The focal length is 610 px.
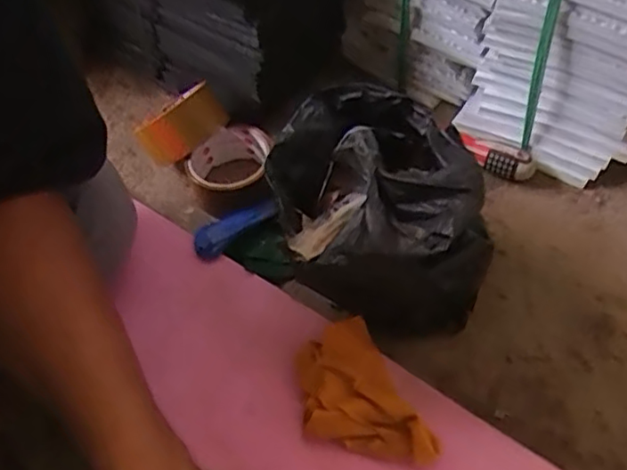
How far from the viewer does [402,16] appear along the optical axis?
60.9cm

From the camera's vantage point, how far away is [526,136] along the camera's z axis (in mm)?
608

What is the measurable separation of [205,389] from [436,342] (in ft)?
0.660

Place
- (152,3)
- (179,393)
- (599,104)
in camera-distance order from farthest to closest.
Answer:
(152,3), (599,104), (179,393)

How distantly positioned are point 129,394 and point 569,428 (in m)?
0.340

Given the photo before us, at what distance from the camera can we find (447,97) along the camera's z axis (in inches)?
26.16

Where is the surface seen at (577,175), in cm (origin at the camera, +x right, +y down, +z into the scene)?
(26.2, -5.9, 59.9)

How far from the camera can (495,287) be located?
0.553m

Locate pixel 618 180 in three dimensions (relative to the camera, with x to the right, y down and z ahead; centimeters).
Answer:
(30.0, -5.4, 59.6)

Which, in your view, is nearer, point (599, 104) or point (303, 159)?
point (303, 159)

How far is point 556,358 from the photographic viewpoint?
0.510 meters

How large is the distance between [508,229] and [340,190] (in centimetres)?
19.0

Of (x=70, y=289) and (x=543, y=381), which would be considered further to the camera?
(x=543, y=381)

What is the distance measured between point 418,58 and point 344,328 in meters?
0.316

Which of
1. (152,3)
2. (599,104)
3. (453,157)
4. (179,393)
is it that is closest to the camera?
(453,157)

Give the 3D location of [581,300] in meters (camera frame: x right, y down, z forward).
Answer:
(0.240, 0.059, 0.542)

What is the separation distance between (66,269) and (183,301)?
165 millimetres

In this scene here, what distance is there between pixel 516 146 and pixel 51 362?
46.4 centimetres

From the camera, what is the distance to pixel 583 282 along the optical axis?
1.802 feet

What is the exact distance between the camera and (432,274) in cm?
43.4

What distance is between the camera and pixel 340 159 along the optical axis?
0.500m

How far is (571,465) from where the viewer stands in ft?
1.501

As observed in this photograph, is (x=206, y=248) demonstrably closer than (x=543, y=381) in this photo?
No
